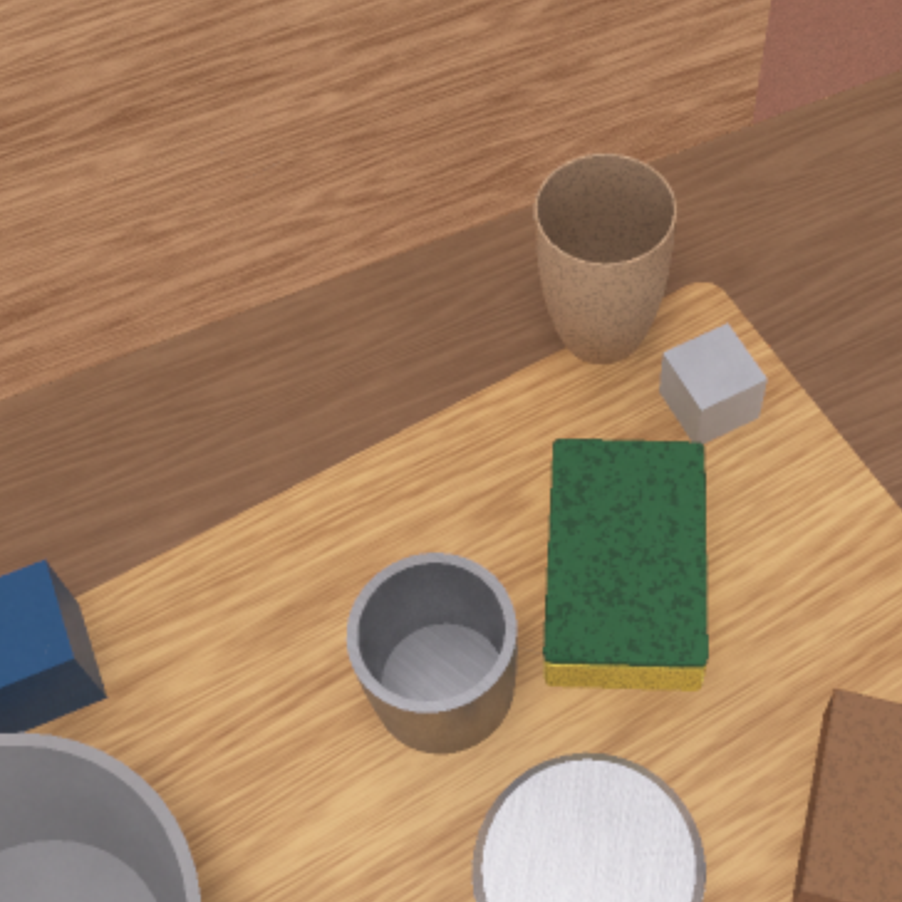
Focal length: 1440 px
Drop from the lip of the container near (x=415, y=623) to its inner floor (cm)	5.5
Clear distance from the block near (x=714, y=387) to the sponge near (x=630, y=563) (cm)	1.5
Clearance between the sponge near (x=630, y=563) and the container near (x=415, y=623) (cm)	1.0
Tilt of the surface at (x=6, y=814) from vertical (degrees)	22
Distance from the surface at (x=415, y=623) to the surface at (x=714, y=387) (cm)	16.3
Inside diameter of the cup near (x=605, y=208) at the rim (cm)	5.7
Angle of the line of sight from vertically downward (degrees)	29
